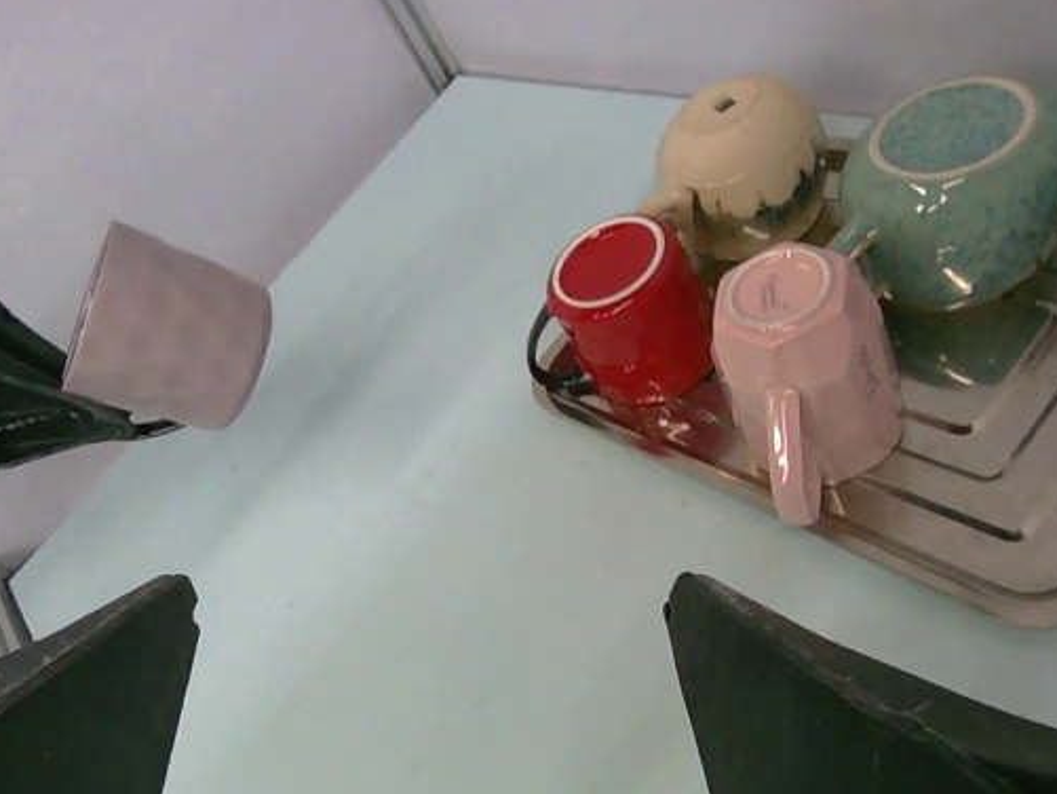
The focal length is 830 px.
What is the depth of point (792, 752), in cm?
9.9
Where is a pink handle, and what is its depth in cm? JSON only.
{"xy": [796, 484], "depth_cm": 38.6}
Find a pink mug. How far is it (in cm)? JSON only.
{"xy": [804, 366], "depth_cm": 36.8}
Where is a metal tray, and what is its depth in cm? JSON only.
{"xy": [984, 505], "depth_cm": 38.5}
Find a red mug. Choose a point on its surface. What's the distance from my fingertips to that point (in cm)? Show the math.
Where the fingertips would meet: at (430, 593), depth ≈ 14.9 cm
Red mug: at (627, 294), depth ≈ 46.0 cm
Ahead = object depth - fingertip depth = 46.0 - 14.9 = 31.1 cm
Right of the fingertips ≈ 10.7 cm
Down from the fingertips ≈ -13.2 cm
Straight-line distance = √(ahead² + right² + down²) = √(31.1² + 10.7² + (-13.2)²) = 35.4 cm
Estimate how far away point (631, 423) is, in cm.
51.6
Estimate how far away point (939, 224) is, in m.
0.40
